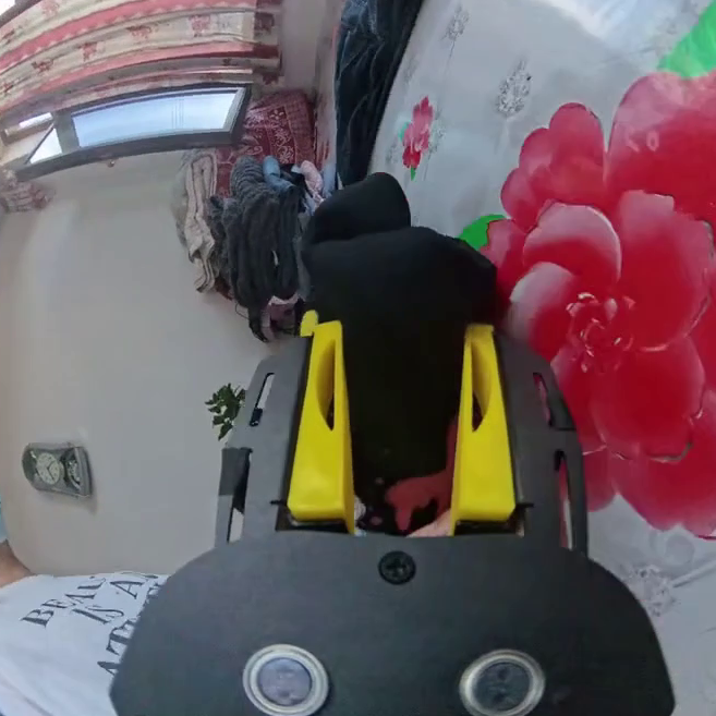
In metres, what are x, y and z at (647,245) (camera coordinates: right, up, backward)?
(0.101, 0.037, -0.071)

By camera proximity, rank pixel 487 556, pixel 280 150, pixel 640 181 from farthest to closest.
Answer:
pixel 280 150
pixel 640 181
pixel 487 556

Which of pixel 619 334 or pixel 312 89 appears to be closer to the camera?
pixel 619 334

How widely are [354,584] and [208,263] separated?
1.418 m

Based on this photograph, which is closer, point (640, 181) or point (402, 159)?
point (640, 181)

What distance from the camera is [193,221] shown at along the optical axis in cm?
110.1

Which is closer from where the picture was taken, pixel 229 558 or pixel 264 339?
pixel 229 558

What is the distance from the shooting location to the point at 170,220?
146.4cm

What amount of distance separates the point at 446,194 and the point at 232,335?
4.716ft

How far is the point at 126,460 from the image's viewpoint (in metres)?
1.252

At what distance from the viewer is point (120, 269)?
136.1cm

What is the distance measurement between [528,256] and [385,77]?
0.364 m

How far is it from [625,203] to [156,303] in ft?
5.797

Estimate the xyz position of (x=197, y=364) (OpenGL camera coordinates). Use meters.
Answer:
(-0.794, -0.043, -1.408)

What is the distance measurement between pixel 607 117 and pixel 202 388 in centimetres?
160.3

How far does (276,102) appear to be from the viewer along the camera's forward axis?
46.77 inches

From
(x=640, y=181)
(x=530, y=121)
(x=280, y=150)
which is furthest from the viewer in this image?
(x=280, y=150)

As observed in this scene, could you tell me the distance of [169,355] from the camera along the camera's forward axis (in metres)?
1.379

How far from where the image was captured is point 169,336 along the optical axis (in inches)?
54.78

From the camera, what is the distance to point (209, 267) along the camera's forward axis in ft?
4.148

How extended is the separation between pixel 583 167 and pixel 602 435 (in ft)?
0.378

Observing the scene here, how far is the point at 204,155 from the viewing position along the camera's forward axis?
1140 mm

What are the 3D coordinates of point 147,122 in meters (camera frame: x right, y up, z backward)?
(-1.225, 1.264, -1.156)
